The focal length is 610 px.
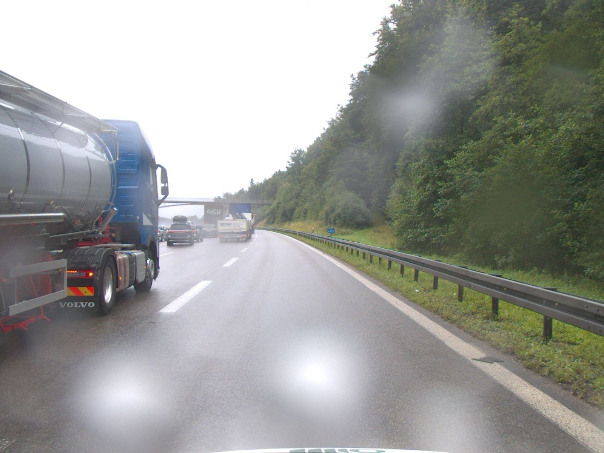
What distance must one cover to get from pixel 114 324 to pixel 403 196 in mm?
32550

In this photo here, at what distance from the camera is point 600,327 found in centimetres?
595

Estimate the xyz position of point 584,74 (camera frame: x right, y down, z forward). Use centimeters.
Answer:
(845, -433, 1818)

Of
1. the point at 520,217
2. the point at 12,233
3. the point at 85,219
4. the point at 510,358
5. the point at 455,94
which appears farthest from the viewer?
the point at 455,94

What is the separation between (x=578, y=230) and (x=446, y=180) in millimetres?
14271

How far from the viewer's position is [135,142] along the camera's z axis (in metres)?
13.2

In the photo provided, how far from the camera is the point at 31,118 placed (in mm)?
8566

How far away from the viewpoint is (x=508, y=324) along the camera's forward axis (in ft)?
30.0

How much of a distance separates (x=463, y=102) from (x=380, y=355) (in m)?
26.9

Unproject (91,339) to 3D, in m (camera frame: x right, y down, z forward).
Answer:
(-3.26, 1.67, 9.46)

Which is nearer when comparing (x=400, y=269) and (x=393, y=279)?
(x=393, y=279)

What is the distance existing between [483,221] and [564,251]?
13.4 ft

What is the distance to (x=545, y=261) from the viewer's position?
2398cm

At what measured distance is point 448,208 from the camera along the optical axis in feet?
93.3

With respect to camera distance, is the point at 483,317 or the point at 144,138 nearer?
the point at 483,317

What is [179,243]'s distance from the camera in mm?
44212

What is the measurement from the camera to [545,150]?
724 inches

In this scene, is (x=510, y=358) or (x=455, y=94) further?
(x=455, y=94)

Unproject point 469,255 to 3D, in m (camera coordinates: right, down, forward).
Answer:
(8.44, 1.39, 30.63)

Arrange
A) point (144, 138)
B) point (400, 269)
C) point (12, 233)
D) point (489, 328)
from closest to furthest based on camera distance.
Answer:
point (12, 233) < point (489, 328) < point (144, 138) < point (400, 269)

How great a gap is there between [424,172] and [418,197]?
143 cm

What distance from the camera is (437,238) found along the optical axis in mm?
34369

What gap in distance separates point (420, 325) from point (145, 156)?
734 centimetres
